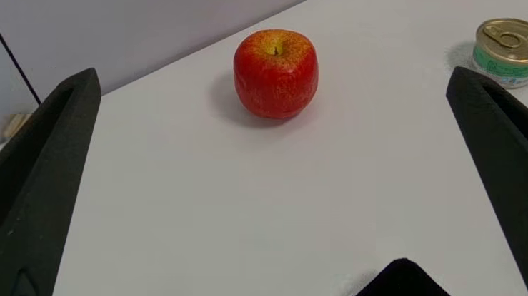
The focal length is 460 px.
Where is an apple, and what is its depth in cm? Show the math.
Pixel: (271, 80)
Edge pixels: (275, 28), (275, 120)
Span in the image = 120 - 28 = 92 px
Real span ≈ 8.5 cm
Depth = focal length * real span / span in the image = 460 * 8.5 / 92 = 42.5 cm
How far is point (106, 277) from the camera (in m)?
0.354
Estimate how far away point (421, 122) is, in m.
0.427
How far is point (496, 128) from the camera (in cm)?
10.0
